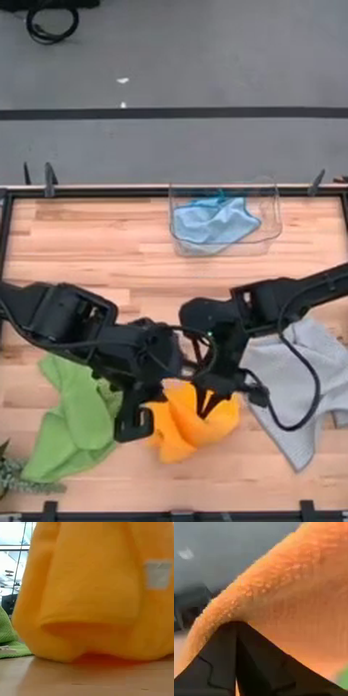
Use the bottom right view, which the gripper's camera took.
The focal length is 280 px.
Question: Say whether pixel (x=250, y=549) sits closer to the lens than pixel (x=321, y=654) does.
Answer: No.

Question: depth of pixel (x=319, y=553)
Report lengths in mm. Number only.
Answer: 99

Question: Depth-wise, pixel (x=249, y=659) or pixel (x=191, y=682): which comes first?
Answer: pixel (x=191, y=682)

